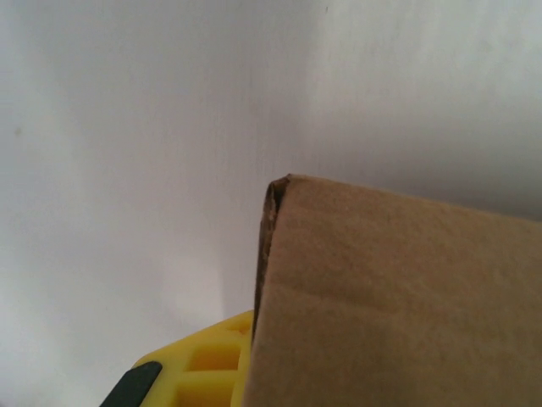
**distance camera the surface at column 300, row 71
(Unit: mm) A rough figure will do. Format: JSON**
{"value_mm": 77}

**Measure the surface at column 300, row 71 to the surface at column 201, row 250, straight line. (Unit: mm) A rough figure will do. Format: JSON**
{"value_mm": 77}

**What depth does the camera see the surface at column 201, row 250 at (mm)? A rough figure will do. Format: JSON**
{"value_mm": 127}

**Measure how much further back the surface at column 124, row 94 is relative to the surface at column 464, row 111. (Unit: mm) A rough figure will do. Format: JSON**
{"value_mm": 27}

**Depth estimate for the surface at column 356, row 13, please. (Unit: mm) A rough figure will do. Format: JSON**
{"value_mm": 67}

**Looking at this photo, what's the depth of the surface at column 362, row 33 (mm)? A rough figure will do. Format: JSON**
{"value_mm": 68}

